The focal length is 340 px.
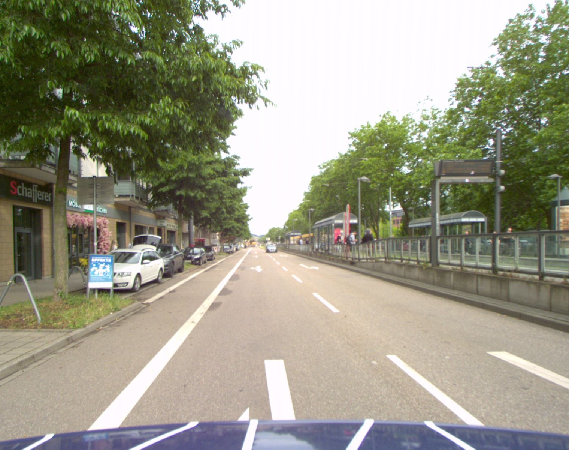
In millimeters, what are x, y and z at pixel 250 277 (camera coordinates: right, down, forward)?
(-1773, 2630, 16778)

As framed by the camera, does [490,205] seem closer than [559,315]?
No

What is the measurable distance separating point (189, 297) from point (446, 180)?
28.4ft

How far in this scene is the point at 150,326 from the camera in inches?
276

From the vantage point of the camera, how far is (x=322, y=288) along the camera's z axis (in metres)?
12.3

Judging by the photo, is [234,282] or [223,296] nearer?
[223,296]

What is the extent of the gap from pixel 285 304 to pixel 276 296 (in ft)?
4.74

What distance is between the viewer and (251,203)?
5329 centimetres

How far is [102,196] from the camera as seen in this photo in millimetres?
8732

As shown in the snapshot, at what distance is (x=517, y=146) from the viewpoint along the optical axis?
107ft

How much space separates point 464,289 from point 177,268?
1300 cm

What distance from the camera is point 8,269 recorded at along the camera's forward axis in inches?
447

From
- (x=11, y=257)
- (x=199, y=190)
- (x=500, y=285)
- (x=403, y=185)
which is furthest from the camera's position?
(x=403, y=185)

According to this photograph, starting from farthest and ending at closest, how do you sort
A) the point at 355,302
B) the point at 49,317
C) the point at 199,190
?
the point at 199,190, the point at 355,302, the point at 49,317

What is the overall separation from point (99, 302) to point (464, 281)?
9.37 metres

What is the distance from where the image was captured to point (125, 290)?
10608mm

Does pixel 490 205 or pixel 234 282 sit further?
pixel 490 205

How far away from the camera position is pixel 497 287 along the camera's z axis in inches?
307

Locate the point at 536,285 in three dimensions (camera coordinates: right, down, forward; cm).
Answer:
(476, 119, 693)

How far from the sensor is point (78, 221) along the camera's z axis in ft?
53.0

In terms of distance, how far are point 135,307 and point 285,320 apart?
4.18 meters

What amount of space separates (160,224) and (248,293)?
2183 centimetres

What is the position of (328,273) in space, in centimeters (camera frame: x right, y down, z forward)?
(217, 252, 1778)
